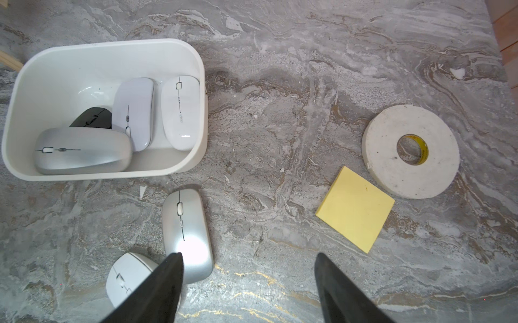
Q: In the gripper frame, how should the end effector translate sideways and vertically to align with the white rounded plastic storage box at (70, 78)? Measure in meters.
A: left 0.269, up 0.068
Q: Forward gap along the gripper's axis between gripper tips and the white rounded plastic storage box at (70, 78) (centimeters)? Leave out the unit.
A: 22.7
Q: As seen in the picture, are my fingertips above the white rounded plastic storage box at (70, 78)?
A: no
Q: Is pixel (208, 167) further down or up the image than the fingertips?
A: up
